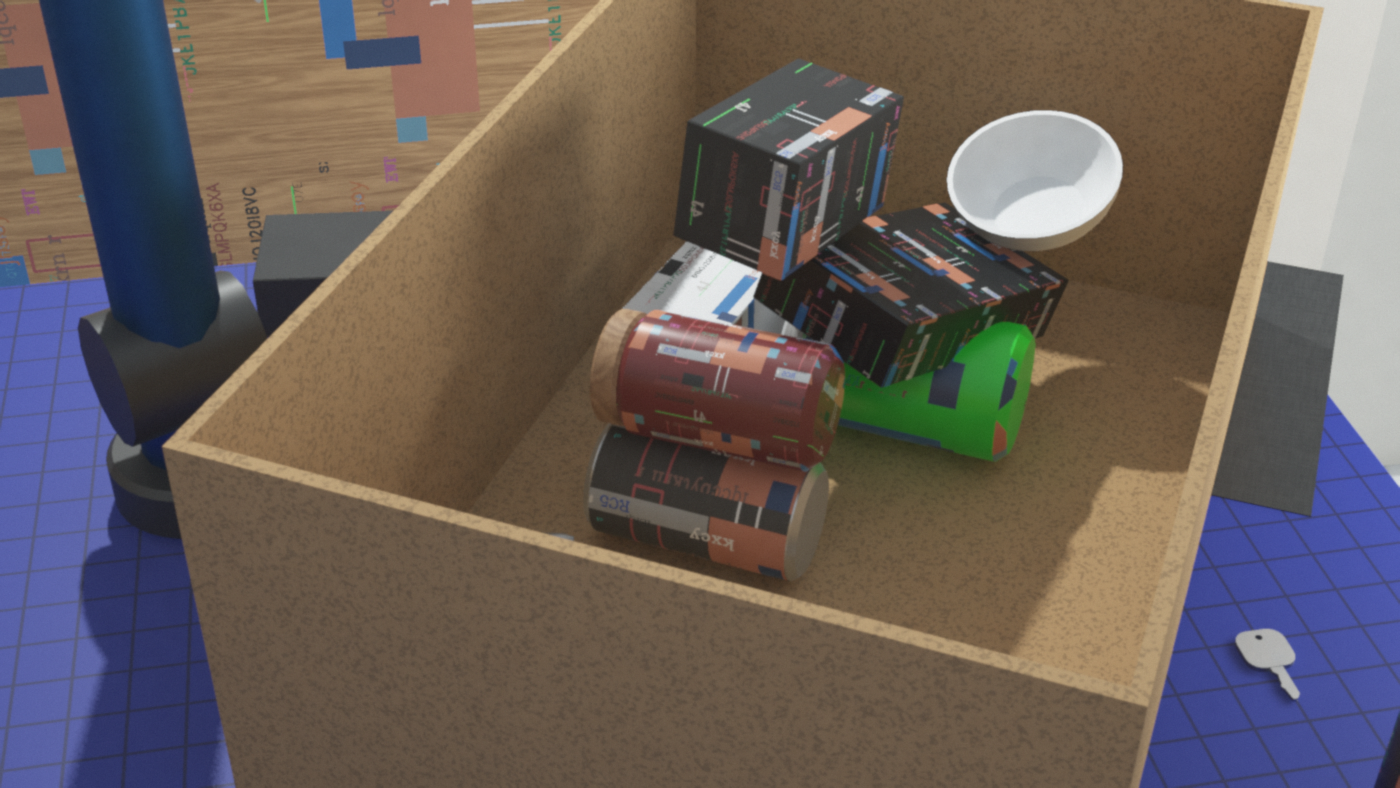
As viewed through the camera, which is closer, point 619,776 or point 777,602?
point 777,602

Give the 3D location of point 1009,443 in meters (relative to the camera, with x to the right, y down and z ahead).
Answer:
(0.180, 0.029, 1.080)

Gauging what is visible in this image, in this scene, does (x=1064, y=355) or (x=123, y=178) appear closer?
(x=123, y=178)

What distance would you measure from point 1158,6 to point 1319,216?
1.113 metres

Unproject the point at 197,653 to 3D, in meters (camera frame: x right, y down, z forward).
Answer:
(-0.263, 0.136, 0.971)

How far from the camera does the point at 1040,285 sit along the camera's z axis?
3.580 ft

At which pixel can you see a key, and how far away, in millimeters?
[1268,656], 969 millimeters

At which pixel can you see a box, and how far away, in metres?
[786,167], 0.958 metres

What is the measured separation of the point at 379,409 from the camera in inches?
36.21

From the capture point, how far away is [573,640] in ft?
2.403

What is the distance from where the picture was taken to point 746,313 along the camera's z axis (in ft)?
3.543

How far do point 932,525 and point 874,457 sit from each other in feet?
0.221

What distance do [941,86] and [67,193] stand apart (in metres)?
0.785

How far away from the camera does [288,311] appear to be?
1188mm

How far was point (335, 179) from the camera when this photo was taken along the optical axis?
1613 millimetres

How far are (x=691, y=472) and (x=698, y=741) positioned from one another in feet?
0.877

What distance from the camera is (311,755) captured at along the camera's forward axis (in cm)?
84.2

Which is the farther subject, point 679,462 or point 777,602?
point 679,462

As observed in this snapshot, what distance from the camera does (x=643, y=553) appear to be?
102.9 cm
